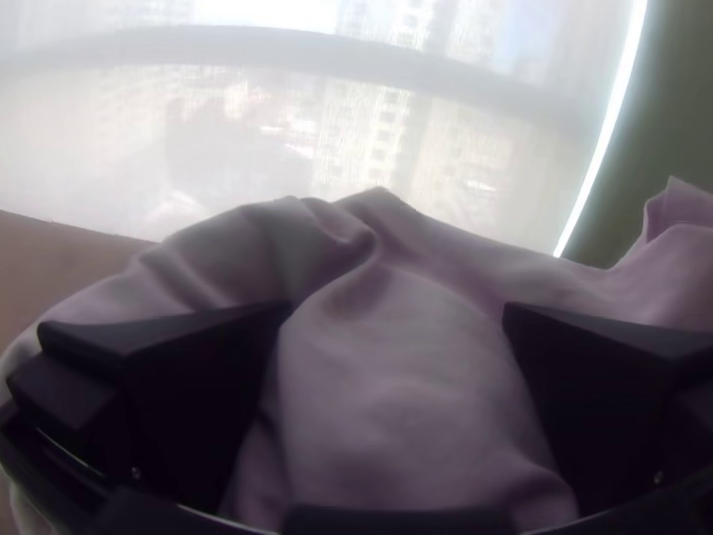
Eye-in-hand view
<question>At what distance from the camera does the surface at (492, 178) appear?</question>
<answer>Approx. 47.4 centimeters</answer>
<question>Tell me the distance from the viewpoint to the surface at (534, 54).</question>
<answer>Approx. 33.4 centimeters</answer>
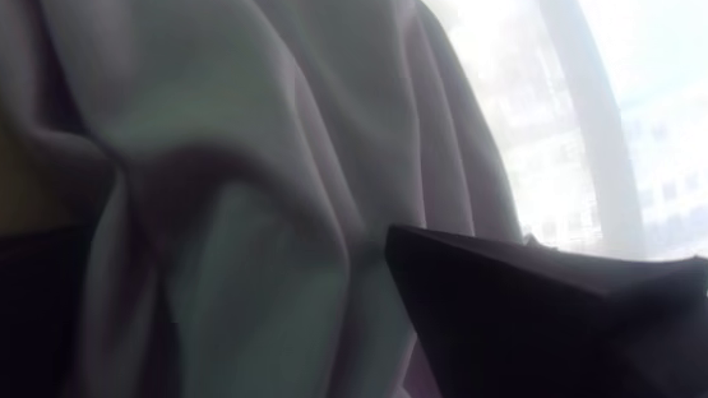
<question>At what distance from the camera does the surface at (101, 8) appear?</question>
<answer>Approx. 7.0 centimeters</answer>
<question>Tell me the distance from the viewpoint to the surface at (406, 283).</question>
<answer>Approx. 10.0 centimeters</answer>
